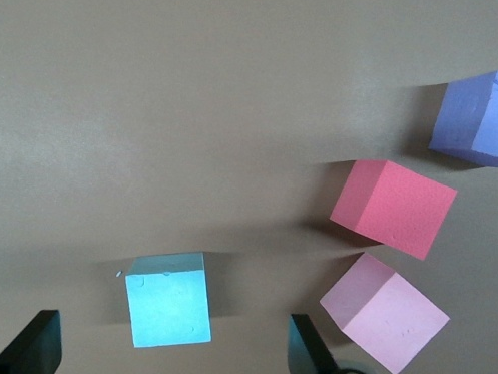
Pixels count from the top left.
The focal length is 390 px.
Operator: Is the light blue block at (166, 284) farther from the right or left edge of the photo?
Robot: Right
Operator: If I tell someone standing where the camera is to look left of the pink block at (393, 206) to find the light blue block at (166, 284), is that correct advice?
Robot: Yes
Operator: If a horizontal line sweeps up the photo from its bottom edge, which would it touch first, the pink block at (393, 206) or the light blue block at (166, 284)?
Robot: The light blue block
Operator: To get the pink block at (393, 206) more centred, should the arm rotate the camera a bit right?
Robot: Yes
